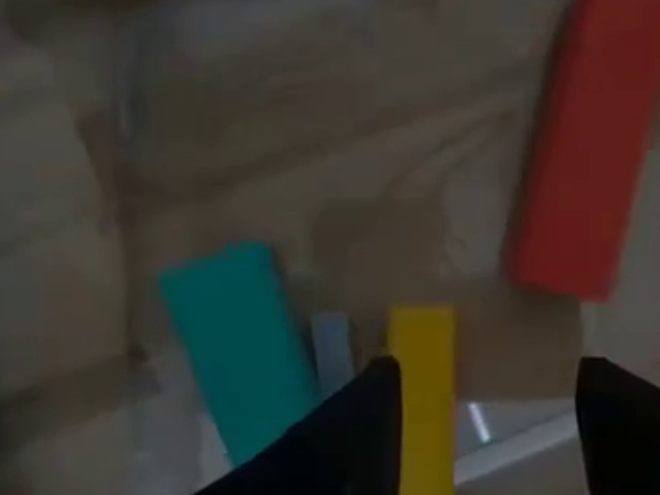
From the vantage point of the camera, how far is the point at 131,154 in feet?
0.554

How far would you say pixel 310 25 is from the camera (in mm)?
165

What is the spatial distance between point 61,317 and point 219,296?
47 millimetres

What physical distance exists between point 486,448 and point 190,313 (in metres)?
0.084

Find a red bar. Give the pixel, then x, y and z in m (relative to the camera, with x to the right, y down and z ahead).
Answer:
(594, 137), at (0.064, -0.027, 0.142)

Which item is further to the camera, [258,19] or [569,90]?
[258,19]

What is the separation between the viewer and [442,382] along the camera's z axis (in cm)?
13.1

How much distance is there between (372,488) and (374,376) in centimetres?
2.1

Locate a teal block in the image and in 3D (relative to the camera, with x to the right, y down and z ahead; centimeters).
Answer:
(236, 349), at (-2.2, 2.4, 15.1)

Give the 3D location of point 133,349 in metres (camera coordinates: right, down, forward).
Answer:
(-0.050, 0.027, 0.169)

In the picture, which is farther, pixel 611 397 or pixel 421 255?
pixel 421 255

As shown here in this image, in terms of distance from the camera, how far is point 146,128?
0.168m

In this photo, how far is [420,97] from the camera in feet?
0.532

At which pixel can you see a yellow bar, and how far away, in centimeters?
[421, 450], 13.0 centimeters

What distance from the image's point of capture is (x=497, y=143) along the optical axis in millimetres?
160

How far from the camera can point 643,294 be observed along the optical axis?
0.157 m

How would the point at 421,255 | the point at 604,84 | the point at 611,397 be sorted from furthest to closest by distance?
1. the point at 421,255
2. the point at 604,84
3. the point at 611,397

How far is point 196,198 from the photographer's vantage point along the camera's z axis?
16.7 centimetres

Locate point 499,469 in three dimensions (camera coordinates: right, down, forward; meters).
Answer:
(0.046, 0.061, 0.160)

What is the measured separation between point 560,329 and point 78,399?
128 mm
